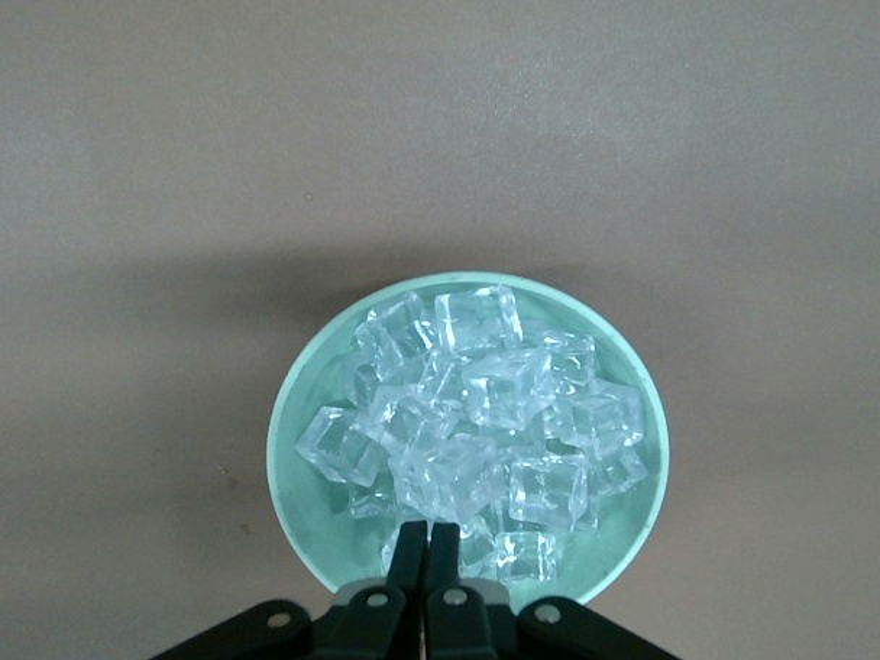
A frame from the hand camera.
To head to the ice @ column 478, row 322, should the pale green round dish @ column 339, row 546 move down or up in the image?
up
What direction should the gripper shift laterally to get farther from the ice @ column 478, row 322?
left
If the ice @ column 478, row 322 stays put, which way does the pale green round dish @ column 339, row 546 go to reach it, right or left?
right
